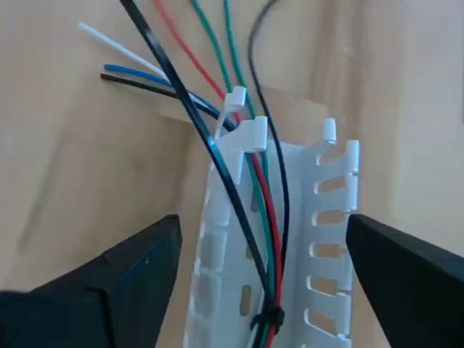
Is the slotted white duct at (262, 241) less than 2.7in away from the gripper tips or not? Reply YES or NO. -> YES
